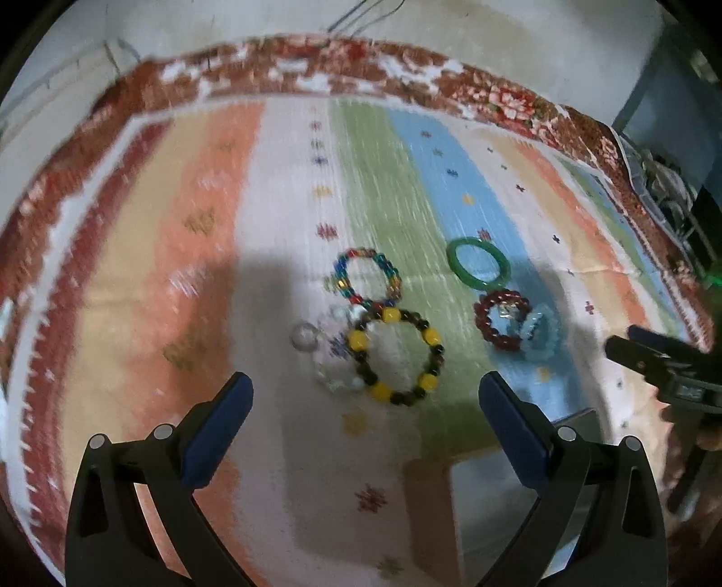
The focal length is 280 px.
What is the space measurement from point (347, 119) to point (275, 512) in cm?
51.9

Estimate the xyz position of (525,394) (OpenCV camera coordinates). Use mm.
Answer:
(150, 91, 219)

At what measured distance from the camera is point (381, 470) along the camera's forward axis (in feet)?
0.555

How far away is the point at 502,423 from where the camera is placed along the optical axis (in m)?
0.085

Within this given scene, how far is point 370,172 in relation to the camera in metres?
0.332

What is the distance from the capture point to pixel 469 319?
24.9 centimetres

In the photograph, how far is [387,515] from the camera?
0.496 feet

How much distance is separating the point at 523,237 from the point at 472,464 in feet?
1.021

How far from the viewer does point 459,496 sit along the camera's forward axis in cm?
11.6

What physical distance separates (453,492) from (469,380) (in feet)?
0.376

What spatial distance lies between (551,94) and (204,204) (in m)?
1.281

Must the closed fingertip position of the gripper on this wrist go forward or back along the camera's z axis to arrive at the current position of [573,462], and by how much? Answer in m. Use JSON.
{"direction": "back", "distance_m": 0.082}

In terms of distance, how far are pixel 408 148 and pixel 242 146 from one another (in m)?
0.248

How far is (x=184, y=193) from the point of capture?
263 mm

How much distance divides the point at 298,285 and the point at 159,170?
28.9 cm

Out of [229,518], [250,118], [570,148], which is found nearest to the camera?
[229,518]

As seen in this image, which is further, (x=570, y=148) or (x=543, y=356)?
(x=570, y=148)

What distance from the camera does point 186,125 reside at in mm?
341

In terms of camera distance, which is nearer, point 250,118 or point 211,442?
point 211,442

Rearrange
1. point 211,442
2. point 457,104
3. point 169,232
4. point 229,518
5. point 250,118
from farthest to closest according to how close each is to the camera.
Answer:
point 457,104, point 250,118, point 169,232, point 229,518, point 211,442

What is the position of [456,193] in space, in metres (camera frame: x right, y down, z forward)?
(0.125, -0.142, 0.347)

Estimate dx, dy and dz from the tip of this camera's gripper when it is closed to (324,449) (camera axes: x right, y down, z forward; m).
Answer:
(-0.028, 0.070, 0.039)

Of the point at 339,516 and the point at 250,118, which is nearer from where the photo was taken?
the point at 339,516

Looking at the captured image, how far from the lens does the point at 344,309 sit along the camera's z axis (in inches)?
9.09

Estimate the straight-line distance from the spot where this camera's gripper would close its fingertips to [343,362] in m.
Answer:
0.079

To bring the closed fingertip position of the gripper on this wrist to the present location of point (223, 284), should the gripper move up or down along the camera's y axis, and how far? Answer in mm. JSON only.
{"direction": "up", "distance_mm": 47}

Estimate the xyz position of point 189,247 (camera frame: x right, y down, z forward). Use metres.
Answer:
(-0.174, -0.050, 0.231)
